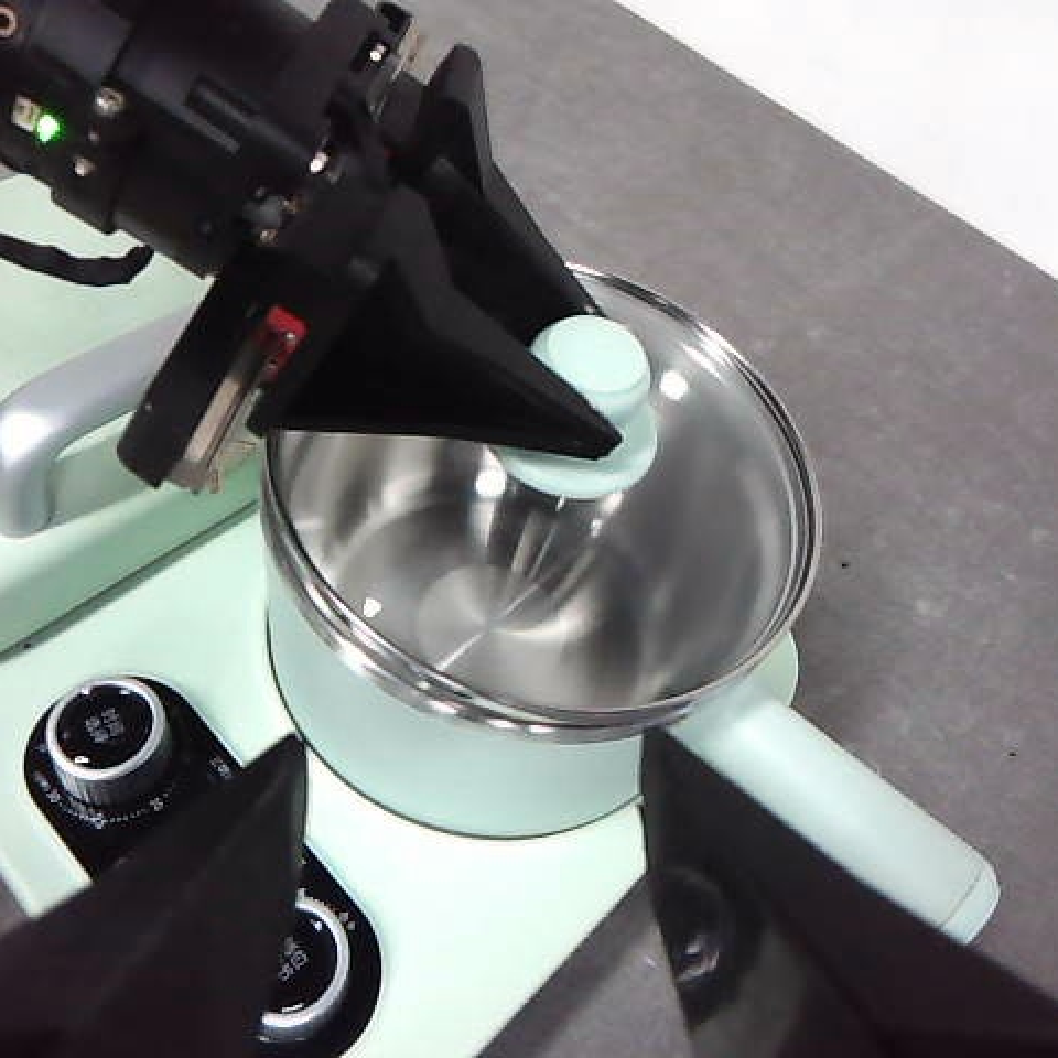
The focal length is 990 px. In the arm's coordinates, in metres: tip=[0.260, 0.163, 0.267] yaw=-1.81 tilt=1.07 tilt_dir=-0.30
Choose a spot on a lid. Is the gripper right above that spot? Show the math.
Lid: pixel (721, 461)
Spot straight below the gripper: below the picture
Error right in the picture ≈ 0.088 m
Error up in the picture ≈ 0.154 m
Picture right, in the arm's axes = (cos(yaw), sin(yaw)) = (cos(-1.81), sin(-1.81)) = (-0.237, -0.972)
Picture up, in the arm's axes = (-sin(yaw), cos(yaw)) = (0.972, -0.237)
Move = error right · picture right + error up · picture up = 0.088 · (-0.237, -0.972) + 0.154 · (0.972, -0.237) = (0.129, -0.122) m
New position = tip + move = (0.260, 0.163) + (0.129, -0.122) = (0.389, 0.041) m
Length of the move = √(0.129² + (-0.122)²) = 0.178 m
Lined up (within 0.02 m)? 0.178 ≥ 0.02, so no
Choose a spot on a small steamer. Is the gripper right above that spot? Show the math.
Small steamer: pixel (411, 726)
Spot straight below the gripper: below the picture
Error right in the picture ≈ -0.002 m
Error up in the picture ≈ 0.068 m
Picture right, in the arm's axes = (cos(yaw), sin(yaw)) = (cos(-1.81), sin(-1.81)) = (-0.237, -0.972)
Picture up, in the arm's axes = (-sin(yaw), cos(yaw)) = (0.972, -0.237)
Move = error right · picture right + error up · picture up = -0.002 · (-0.237, -0.972) + 0.068 · (0.972, -0.237) = (0.067, -0.014) m
New position = tip + move = (0.260, 0.163) + (0.067, -0.014) = (0.327, 0.149) m
Length of the move = √(0.067² + (-0.014)²) = 0.068 m
Lined up (within 0.02 m)? 0.068 ≥ 0.02, so no
